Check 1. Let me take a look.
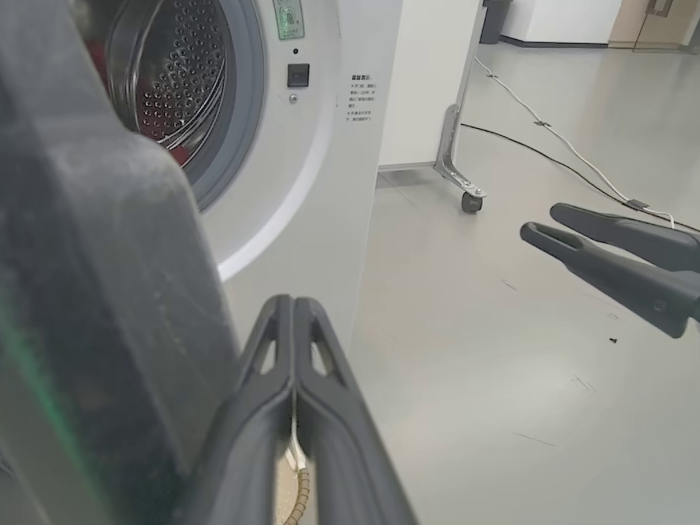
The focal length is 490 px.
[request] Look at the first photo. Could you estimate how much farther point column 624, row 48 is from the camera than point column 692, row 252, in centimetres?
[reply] 284 centimetres
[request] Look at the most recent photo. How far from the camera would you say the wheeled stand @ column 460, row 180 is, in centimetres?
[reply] 124 centimetres
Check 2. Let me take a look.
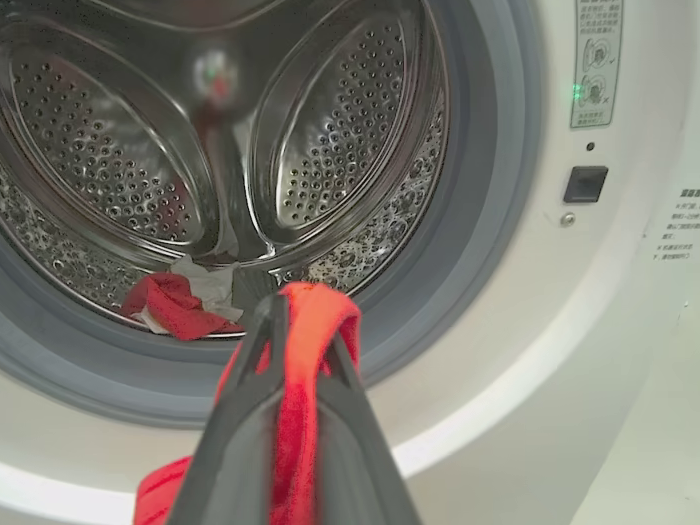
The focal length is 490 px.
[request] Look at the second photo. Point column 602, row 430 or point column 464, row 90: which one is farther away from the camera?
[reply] point column 602, row 430
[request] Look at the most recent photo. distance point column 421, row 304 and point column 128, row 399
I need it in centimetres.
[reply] 18 centimetres
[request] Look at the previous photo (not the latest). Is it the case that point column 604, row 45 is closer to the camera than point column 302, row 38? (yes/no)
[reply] no
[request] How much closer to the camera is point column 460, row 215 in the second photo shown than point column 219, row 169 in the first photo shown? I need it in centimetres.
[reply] 16 centimetres
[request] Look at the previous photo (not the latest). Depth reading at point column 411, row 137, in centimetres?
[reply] 123 centimetres
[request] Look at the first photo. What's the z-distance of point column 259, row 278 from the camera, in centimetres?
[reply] 52 centimetres
